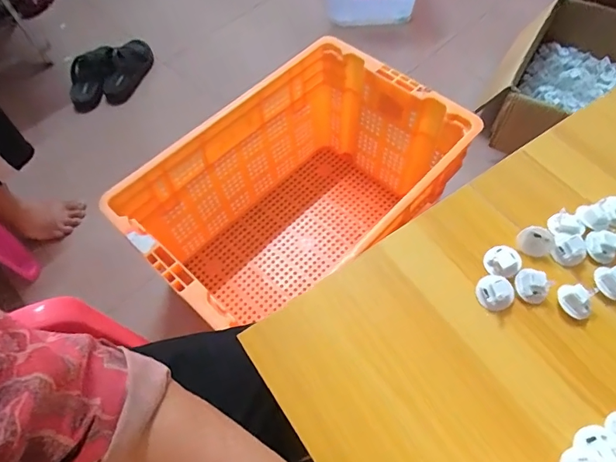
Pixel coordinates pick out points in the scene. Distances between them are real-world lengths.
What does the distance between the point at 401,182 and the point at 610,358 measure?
0.679m

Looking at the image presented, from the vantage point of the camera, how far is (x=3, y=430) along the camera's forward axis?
0.211 m

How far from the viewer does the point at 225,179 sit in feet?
3.204

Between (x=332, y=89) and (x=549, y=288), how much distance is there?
0.759 m

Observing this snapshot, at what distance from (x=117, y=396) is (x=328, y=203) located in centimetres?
84.6

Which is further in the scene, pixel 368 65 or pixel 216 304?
pixel 368 65

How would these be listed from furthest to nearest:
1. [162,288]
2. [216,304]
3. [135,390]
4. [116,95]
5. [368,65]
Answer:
[116,95] → [162,288] → [368,65] → [216,304] → [135,390]

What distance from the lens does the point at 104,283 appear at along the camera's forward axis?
1.038 m

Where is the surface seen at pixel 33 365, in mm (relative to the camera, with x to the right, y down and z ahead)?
(-148, 72, 234)

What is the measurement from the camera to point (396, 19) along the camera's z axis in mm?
1426

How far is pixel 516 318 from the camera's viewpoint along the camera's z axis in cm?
40.6

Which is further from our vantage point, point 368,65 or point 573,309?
point 368,65

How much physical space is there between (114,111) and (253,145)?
27.02 inches

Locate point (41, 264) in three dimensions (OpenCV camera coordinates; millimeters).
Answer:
(-634, 80, 1030)

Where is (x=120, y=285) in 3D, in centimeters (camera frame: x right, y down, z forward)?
(-45.2, 13.2, 104.3)

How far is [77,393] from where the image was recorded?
9.67 inches

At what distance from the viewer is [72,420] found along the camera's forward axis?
245 mm

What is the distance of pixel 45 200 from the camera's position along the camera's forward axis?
40.84 inches

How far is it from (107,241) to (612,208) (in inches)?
40.49

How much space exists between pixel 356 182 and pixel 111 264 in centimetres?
64.2

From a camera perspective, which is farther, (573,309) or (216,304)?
(216,304)

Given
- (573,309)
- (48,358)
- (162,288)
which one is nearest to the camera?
(48,358)

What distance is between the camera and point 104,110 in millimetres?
1368
